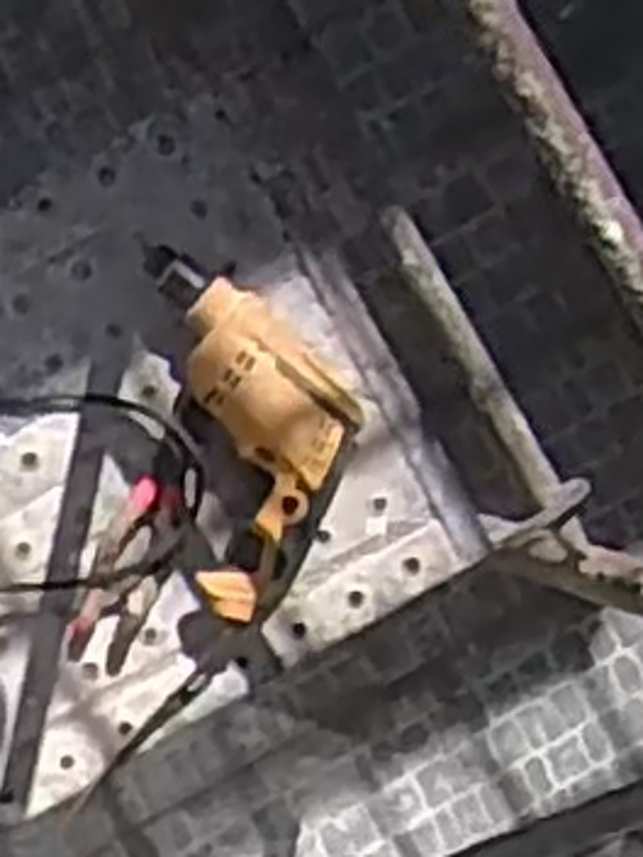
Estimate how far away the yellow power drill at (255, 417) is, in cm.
118.4
